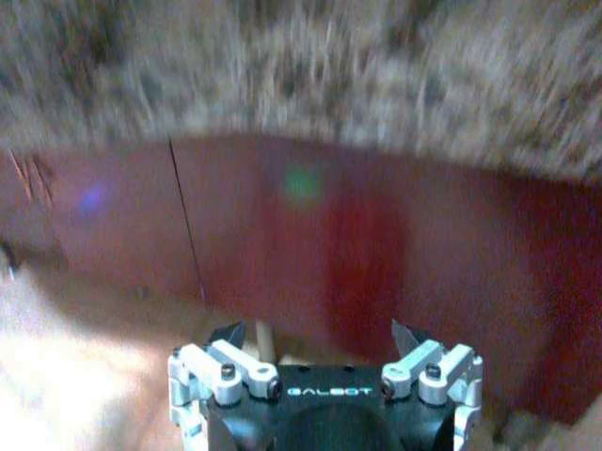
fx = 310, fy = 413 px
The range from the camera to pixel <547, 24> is 27.6 cm.
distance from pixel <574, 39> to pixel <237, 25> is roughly 33.1 cm
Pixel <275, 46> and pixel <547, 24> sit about 26.4 cm from each other.
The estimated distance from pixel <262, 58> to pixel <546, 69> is 28.9 cm.
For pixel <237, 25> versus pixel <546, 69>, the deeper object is pixel <237, 25>.
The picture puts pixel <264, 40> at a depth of 35.0 cm.
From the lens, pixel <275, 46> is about 34.9 cm away.
